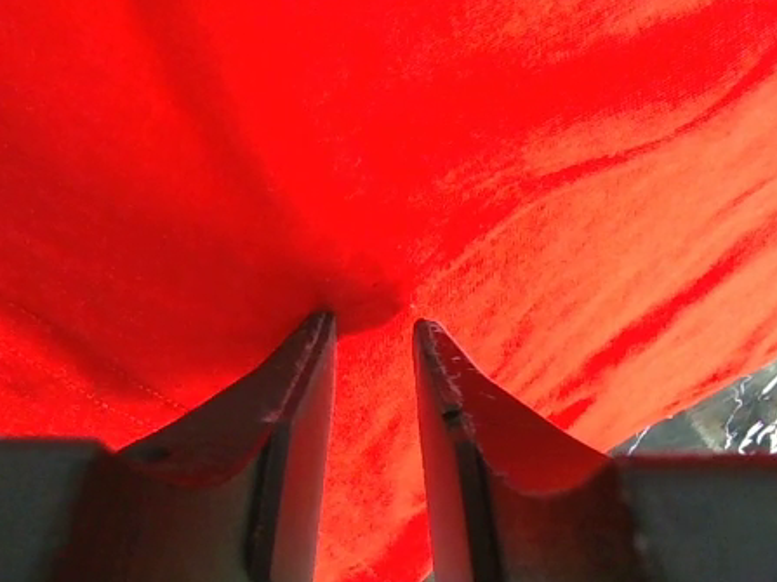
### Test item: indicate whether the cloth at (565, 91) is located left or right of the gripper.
right

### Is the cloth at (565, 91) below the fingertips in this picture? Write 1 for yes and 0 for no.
0

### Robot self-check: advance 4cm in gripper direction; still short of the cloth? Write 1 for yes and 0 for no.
0

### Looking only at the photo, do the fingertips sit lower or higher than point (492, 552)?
higher

